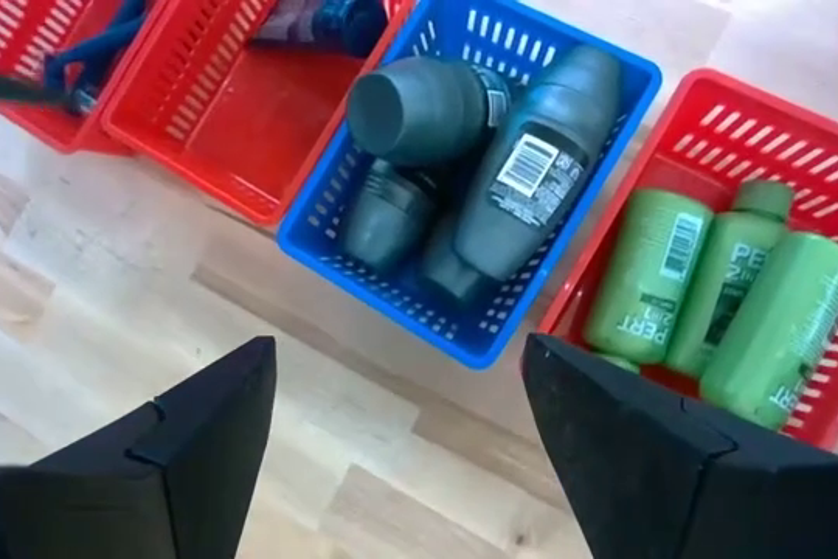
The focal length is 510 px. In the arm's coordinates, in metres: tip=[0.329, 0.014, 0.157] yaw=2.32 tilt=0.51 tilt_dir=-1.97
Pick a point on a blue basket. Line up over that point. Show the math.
Blue basket: pixel (334, 233)
Spot straight below the gripper: (446, 348)
Offset right in the image ≈ -0.057 m
Offset up in the image ≈ 0.057 m
Image right, in the arm's axes = (cos(yaw), sin(yaw)) = (cos(2.32), sin(2.32)) = (-0.681, 0.732)
Image up, in the arm's axes = (-sin(yaw), cos(yaw)) = (-0.732, -0.681)
Move = offset right · image right + offset up · image up = -0.057 · (-0.681, 0.732) + 0.057 · (-0.732, -0.681) = (-0.003, -0.081) m
Goal = tip + move = (0.329, 0.014) + (-0.003, -0.081) = (0.326, -0.067) m
Distance to move = √((-0.003)² + (-0.081)²) = 0.081 m
Lined up before the move (within 0.02 m)? 0.081 ≥ 0.02, so no
